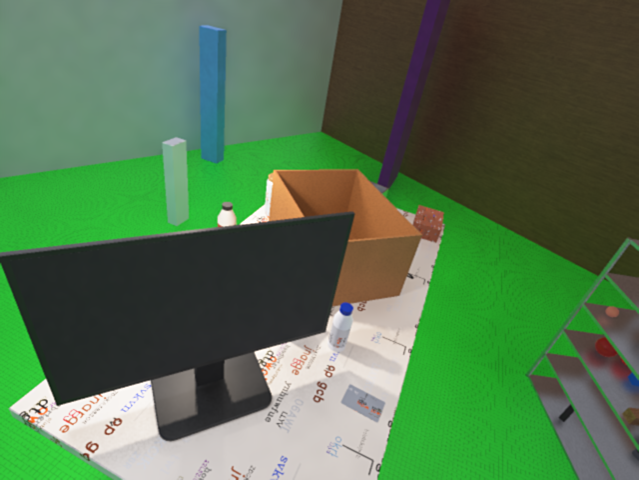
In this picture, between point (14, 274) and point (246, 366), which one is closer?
point (14, 274)

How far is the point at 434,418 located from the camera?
62.24 inches

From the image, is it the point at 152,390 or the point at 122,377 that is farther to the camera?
the point at 152,390

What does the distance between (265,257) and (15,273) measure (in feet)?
1.095

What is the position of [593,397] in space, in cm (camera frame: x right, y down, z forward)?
(114.7, 65.8, 158.5)

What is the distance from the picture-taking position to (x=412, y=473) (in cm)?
138.3

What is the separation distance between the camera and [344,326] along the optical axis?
0.870 m

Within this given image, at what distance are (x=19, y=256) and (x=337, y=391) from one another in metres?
0.631

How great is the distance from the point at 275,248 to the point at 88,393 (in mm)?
399

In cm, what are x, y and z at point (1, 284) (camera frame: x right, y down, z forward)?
(-150.4, 21.0, 179.1)

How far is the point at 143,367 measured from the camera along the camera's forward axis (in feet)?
2.173

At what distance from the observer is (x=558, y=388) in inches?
70.98

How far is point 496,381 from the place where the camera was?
1.794 m

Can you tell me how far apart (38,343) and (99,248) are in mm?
181

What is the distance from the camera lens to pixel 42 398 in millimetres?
716

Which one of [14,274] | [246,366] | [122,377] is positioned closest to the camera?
[14,274]

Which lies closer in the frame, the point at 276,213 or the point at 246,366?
the point at 246,366

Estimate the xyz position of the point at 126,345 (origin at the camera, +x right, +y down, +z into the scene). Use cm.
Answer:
(-31.5, 17.2, 61.7)

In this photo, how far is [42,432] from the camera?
681mm

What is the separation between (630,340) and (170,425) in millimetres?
1617

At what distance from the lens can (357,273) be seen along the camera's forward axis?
1.004 metres

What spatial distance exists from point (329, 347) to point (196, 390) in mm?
319

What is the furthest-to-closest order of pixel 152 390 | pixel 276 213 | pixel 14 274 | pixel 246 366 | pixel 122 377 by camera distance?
1. pixel 276 213
2. pixel 246 366
3. pixel 152 390
4. pixel 122 377
5. pixel 14 274
